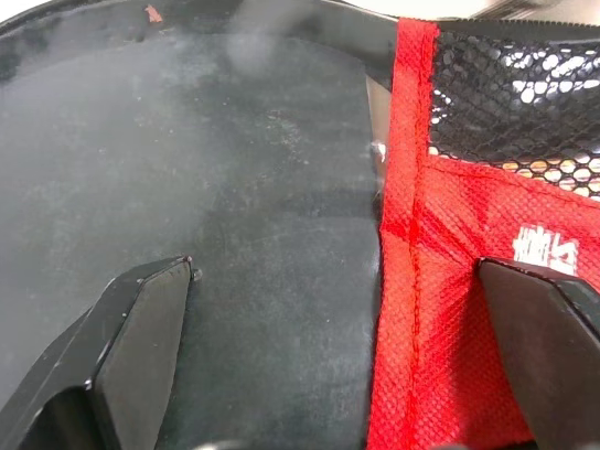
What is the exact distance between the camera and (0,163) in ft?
0.41

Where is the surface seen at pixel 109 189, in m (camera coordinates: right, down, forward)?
(-0.054, -0.010, 0.124)

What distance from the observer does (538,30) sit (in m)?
0.12

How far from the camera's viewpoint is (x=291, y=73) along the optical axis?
0.14m

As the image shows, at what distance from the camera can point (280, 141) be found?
0.425 feet

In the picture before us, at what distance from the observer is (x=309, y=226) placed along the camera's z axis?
11.5 cm

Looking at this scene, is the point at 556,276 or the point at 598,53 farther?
the point at 598,53

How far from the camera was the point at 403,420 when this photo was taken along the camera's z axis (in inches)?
3.33

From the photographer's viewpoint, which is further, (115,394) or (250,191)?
(250,191)

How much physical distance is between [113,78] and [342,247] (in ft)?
0.32

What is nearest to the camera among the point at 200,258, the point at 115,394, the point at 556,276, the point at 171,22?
the point at 115,394

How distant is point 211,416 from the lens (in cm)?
9.7

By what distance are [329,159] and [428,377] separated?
0.208 feet

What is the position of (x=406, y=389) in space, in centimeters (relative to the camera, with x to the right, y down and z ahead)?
(2.1, 3.3, 8.6)

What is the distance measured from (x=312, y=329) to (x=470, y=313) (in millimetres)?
38

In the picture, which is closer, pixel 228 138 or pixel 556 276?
pixel 556 276

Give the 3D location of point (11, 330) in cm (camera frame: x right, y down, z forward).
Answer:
(-6.9, 2.5, 10.2)

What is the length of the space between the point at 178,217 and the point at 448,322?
0.244 feet

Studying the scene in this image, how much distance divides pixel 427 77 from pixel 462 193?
36mm

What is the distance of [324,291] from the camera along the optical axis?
4.20 inches

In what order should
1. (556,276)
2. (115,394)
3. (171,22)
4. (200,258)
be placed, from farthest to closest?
(171,22) > (200,258) > (556,276) > (115,394)

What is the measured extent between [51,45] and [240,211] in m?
0.10

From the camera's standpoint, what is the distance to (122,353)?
67 millimetres
